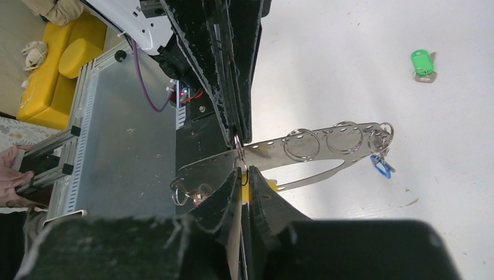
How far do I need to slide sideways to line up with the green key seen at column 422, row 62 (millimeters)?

right: 263

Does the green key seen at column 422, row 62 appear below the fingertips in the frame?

no

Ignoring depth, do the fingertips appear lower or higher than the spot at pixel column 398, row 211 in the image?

higher

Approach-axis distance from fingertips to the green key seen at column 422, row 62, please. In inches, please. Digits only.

9.7

